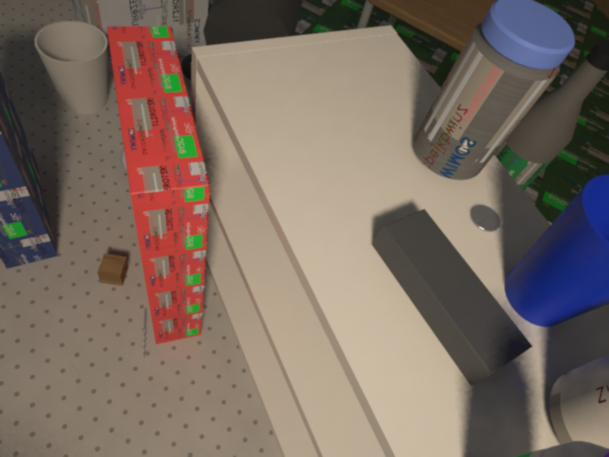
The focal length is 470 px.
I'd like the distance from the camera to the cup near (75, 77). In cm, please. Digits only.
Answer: 64.6
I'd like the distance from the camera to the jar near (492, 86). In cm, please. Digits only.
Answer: 30.8
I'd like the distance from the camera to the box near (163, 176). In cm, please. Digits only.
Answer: 32.4
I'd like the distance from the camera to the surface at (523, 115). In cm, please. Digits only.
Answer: 33.2
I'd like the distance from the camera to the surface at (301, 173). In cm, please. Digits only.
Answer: 35.9
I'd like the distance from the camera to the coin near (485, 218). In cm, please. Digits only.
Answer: 37.0
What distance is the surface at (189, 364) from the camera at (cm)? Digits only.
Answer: 54.4
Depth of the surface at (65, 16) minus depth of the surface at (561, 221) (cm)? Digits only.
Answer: 54.5
